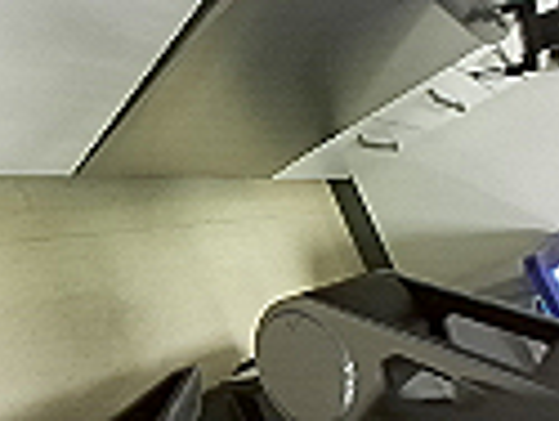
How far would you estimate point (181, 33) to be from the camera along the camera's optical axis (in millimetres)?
556

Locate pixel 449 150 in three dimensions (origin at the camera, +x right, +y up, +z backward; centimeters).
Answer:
(56.9, 20.4, -140.4)

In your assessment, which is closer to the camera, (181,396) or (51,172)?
(181,396)

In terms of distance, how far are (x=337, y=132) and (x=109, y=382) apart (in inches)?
31.67

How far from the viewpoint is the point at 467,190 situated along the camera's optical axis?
4.530 feet

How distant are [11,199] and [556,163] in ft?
4.66

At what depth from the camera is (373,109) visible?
1031mm

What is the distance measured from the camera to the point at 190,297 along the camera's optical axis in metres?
1.01

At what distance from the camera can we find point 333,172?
1.51 metres

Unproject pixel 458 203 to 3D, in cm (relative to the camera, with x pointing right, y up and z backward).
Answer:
(59.8, 2.3, -140.3)

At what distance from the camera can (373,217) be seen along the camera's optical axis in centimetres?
160.6

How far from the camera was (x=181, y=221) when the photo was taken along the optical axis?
42.99 inches

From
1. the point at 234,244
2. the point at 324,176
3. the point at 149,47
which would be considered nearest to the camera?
the point at 149,47

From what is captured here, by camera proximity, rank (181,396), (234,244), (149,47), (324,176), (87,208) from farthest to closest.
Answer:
(324,176), (234,244), (87,208), (149,47), (181,396)

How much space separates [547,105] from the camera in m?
1.22

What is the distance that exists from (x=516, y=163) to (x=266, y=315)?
1.15m

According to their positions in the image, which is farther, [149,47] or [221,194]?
[221,194]

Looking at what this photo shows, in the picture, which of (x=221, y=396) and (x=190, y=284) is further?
(x=190, y=284)

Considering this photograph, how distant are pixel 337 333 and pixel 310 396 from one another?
2.76 inches

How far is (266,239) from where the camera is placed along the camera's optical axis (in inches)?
51.65

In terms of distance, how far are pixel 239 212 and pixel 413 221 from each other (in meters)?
0.66

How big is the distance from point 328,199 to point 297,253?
387 millimetres

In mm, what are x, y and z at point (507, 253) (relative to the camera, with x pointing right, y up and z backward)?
(716, -134, -1326)
